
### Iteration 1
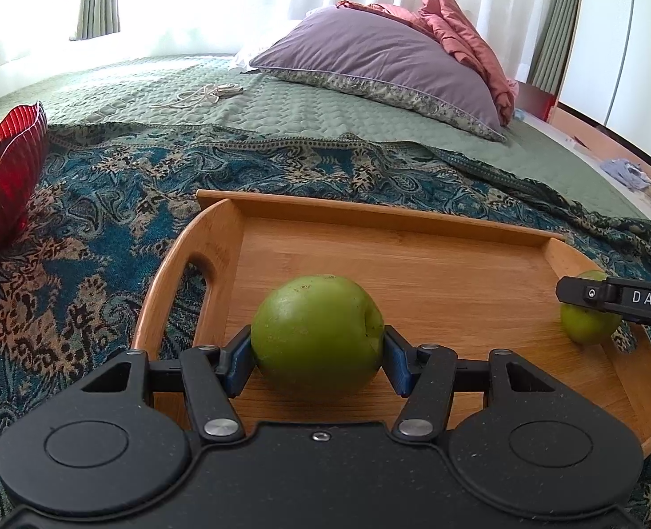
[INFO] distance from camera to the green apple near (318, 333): 0.117 m.
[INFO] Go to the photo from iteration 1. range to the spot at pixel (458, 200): 0.371 m.
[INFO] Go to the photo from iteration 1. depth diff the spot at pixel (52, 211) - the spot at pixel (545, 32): -0.873 m.

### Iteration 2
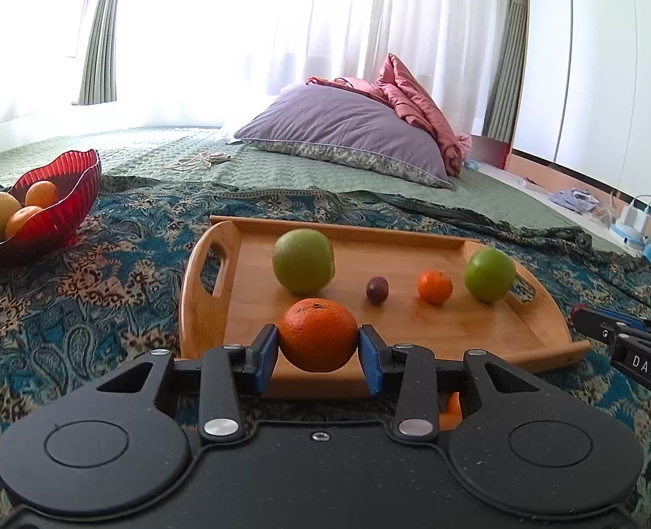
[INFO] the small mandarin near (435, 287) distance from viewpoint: 0.316 m.

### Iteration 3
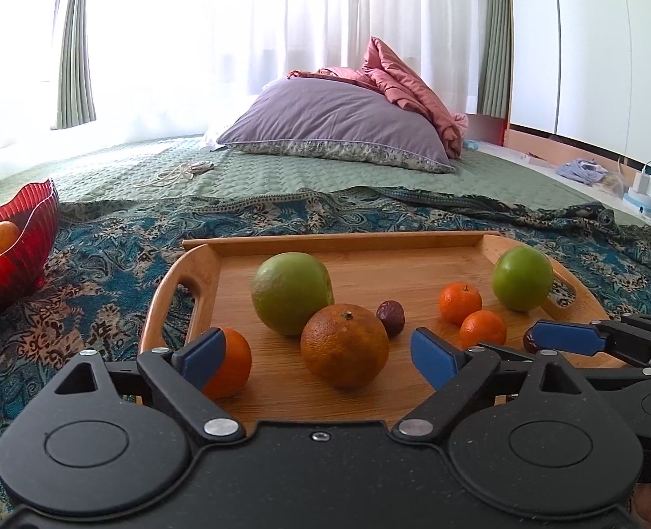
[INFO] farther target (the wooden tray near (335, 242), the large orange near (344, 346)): The wooden tray.
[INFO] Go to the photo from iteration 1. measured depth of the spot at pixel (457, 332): 0.207 m.
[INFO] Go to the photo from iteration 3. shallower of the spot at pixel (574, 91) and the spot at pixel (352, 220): The spot at pixel (352, 220).
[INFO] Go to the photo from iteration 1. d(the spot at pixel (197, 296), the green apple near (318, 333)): 0.118 m.
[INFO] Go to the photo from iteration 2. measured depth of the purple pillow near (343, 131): 0.961 m.
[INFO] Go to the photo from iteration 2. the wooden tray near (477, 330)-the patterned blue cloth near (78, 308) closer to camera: The patterned blue cloth.
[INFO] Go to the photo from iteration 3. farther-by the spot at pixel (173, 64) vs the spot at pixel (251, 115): 0.345 m.
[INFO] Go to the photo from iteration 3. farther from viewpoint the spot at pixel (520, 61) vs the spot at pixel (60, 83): The spot at pixel (520, 61).
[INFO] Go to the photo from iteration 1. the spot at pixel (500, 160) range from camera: 0.583 m.
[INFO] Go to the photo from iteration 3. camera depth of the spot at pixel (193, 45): 1.259 m.
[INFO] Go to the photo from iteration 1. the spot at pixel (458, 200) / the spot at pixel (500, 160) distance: 0.315 m.
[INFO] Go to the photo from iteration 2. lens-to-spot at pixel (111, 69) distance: 1.185 m.
